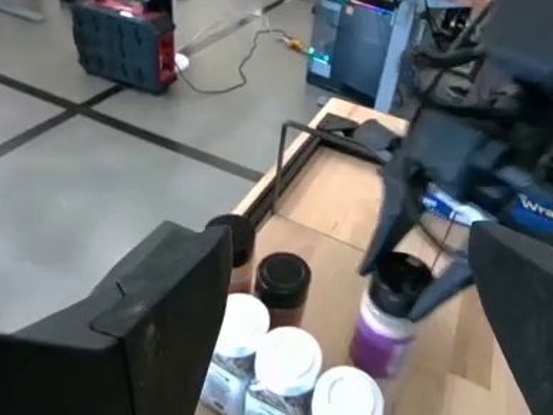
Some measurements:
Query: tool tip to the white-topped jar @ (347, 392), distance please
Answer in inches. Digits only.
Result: 8.9
